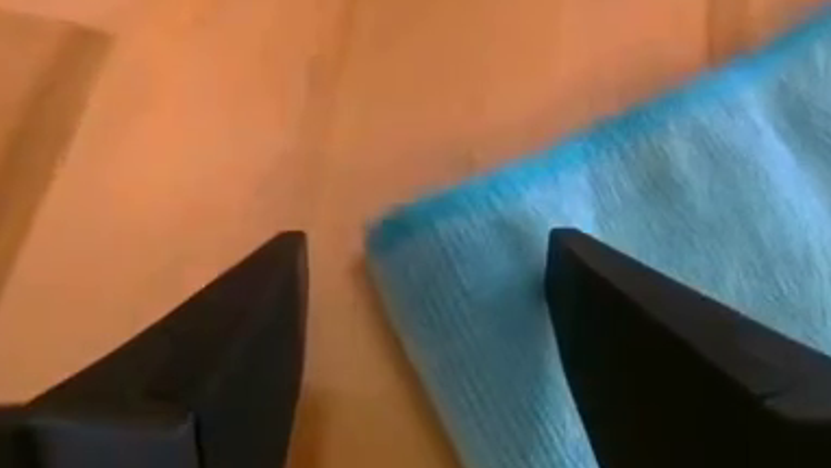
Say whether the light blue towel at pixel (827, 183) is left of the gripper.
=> Nope
